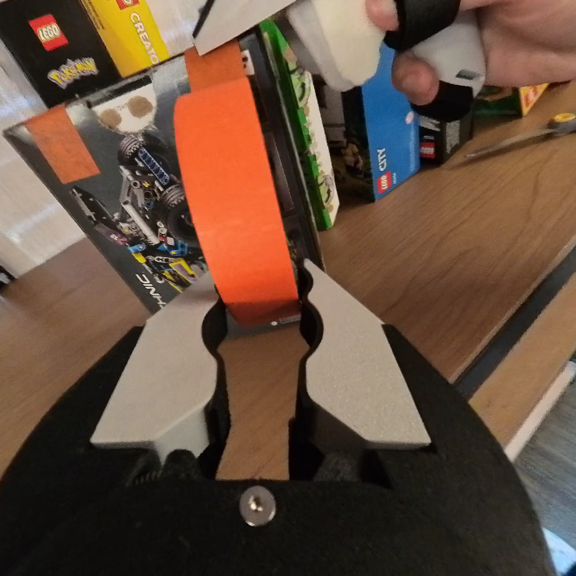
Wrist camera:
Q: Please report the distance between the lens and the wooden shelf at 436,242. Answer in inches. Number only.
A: 11.2
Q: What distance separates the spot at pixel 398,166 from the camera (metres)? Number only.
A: 0.354
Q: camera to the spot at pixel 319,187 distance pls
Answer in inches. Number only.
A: 12.4
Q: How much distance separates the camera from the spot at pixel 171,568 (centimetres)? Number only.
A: 4.2
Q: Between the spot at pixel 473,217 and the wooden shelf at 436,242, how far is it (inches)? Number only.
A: 1.7
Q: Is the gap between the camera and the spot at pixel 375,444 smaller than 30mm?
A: no
